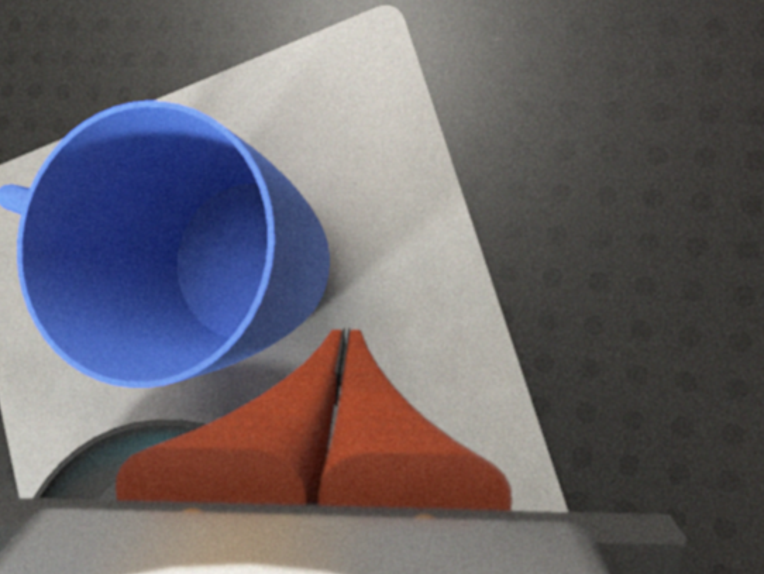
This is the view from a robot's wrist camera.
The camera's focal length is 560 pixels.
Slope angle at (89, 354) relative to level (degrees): 89
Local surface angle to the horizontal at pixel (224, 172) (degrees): 82
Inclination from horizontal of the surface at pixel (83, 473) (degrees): 34
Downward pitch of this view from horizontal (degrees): 79
